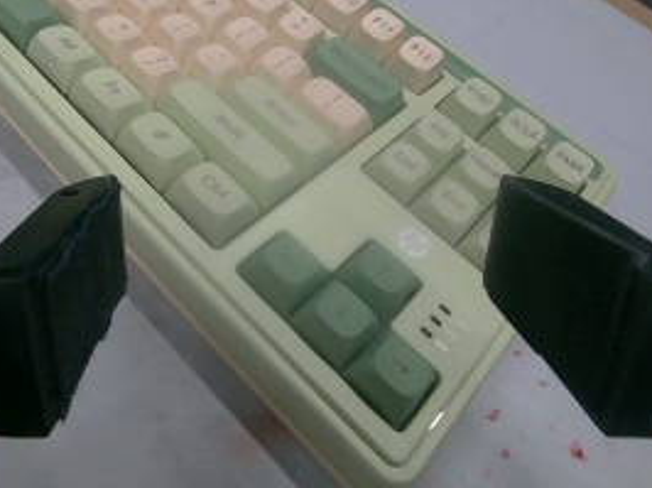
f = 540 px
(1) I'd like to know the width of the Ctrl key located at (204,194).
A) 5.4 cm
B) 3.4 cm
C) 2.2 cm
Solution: C) 2.2 cm
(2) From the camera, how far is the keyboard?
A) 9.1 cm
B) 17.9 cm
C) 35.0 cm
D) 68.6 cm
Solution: B) 17.9 cm
